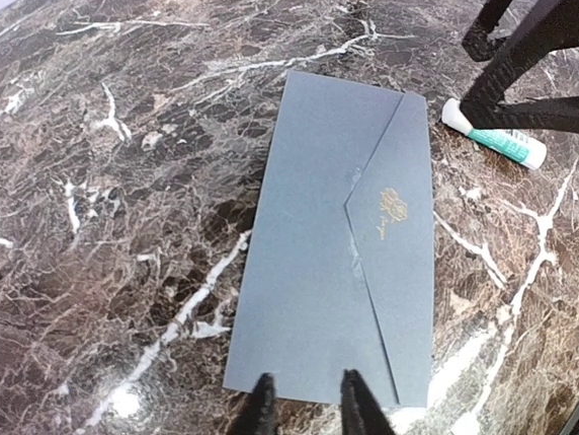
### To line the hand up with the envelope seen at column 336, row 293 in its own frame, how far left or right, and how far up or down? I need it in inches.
right by 0.6 / down by 1.3

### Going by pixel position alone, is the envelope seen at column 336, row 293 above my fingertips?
yes

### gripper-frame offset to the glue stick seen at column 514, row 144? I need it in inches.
right by 6.1 / up by 1.4 / forward by 6.4

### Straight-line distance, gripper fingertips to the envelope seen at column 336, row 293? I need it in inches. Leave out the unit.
3.6

